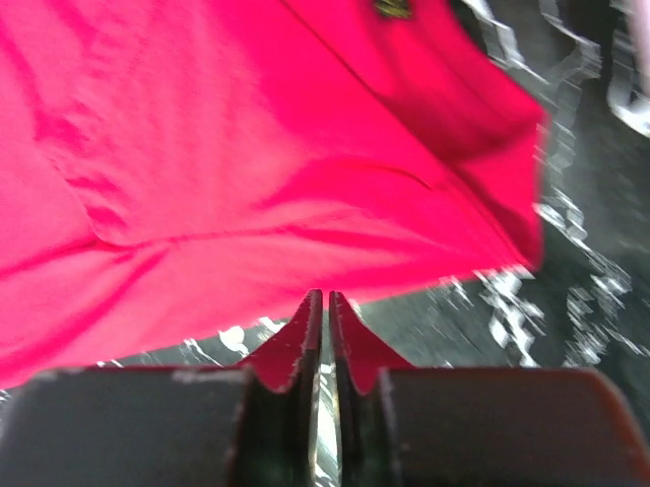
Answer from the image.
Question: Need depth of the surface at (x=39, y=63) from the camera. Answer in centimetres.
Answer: 21.6cm

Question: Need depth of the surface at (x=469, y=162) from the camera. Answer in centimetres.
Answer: 18.8cm

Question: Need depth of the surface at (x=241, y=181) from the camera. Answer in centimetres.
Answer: 21.9cm

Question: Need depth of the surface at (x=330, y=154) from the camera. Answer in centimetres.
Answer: 19.8cm

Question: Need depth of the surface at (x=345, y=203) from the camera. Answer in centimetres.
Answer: 21.0cm

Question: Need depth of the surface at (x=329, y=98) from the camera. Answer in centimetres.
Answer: 18.9cm

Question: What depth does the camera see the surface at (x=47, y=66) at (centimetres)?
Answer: 21.6cm

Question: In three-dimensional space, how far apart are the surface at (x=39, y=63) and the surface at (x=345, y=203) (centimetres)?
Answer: 18.6cm

